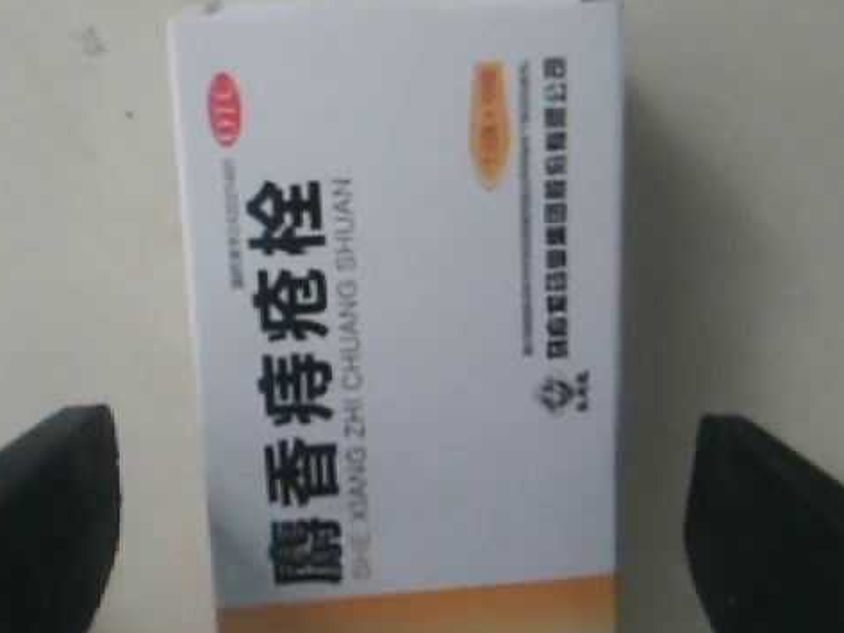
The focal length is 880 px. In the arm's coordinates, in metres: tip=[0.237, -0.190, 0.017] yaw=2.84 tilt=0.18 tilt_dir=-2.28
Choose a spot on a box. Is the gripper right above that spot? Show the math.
Box: at (402, 300)
Spot straight below the gripper: (418, 472)
Error right in the image ≈ -0.002 m
Error up in the image ≈ 0.024 m
Image right, in the arm's axes = (cos(yaw), sin(yaw)) = (cos(2.84), sin(2.84)) = (-0.955, 0.297)
Image up, in the arm's axes = (-sin(yaw), cos(yaw)) = (-0.297, -0.955)
Move = error right * image right + error up * image up = -0.002 * (-0.955, 0.297) + 0.024 * (-0.297, -0.955) = (-0.005, -0.024) m
Target = tip + move = (0.237, -0.190) + (-0.005, -0.024) = (0.232, -0.214) m
Length of the move = sqrt((-0.005)^2 + (-0.024)^2) = 0.025 m
Lined up (within 0.02 m)? 0.025 >= 0.02, so no
